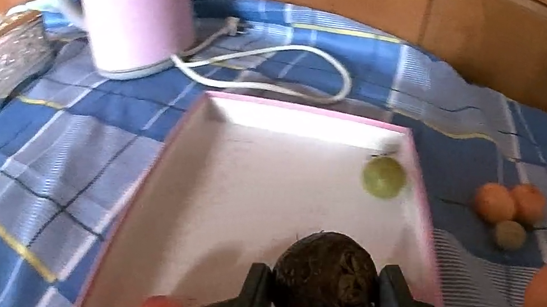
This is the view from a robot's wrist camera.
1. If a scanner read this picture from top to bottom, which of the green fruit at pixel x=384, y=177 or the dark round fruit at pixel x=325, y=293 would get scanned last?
the dark round fruit
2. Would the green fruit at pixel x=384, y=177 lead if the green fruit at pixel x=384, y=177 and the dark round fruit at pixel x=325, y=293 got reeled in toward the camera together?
no
